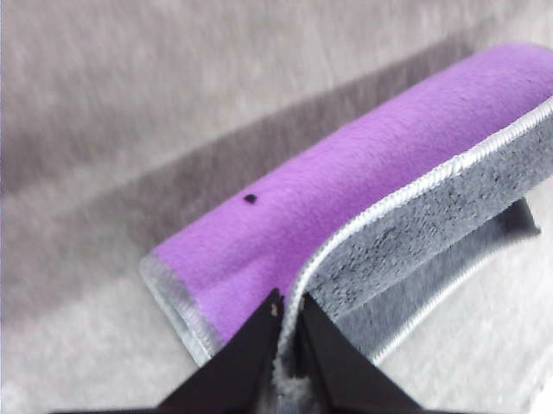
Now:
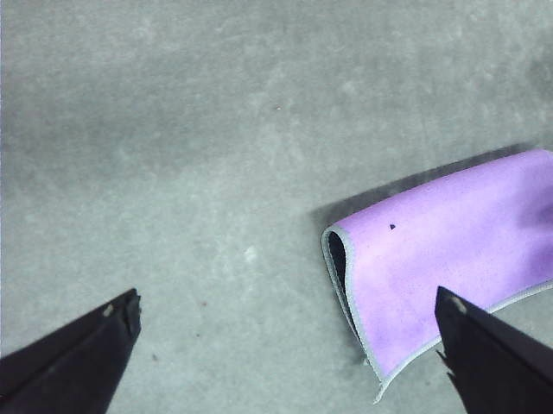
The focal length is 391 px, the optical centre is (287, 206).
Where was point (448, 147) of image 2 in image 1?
[372, 88]
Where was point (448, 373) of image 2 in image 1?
on the gripper
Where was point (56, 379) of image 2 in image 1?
on the gripper
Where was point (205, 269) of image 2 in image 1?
out of view
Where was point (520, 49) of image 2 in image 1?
out of view
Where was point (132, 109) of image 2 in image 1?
out of view
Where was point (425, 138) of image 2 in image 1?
[334, 79]
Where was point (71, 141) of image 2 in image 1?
out of view
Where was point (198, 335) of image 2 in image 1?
out of view
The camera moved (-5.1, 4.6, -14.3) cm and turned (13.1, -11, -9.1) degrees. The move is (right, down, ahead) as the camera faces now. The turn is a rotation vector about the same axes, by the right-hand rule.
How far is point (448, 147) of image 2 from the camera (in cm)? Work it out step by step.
Match in image 1: (372, 88)
Lens distortion: small
With the camera's turn undone = (372, 88) rotated by (-13.1, 11, 9.1) degrees = (461, 197)
Disparity in y = 197 - 147 = 50 px
Pixels from centre = 197 - 206 = -9 px
Depth = (focal length * move down - pixels from centre * move ahead) / disparity = (391 * 4.6 - (-9) * (-14.3)) / 50 = (1798.6 - 128.7) / 50 = 1669.9 / 50 = 33.4 cm
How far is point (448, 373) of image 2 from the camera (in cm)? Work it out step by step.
Match in image 1: it moves with the camera, so can't triangulate
Depth by eye: about 10.9 cm
